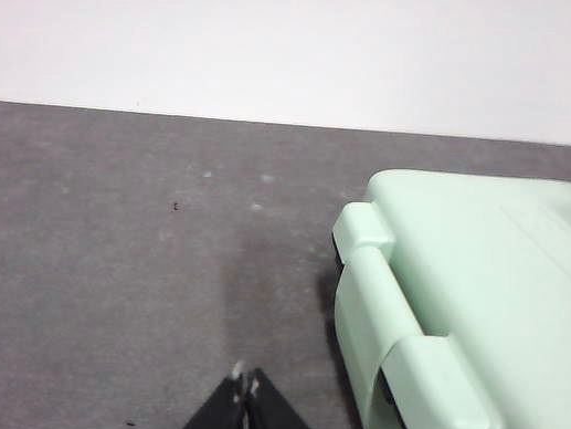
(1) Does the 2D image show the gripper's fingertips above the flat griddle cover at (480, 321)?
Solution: No.
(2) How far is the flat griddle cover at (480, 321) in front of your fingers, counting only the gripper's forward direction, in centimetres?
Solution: It's 7.9 centimetres.
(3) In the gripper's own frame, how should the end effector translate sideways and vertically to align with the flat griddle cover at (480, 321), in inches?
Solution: Move the gripper 3.7 inches right and 0.9 inches down.
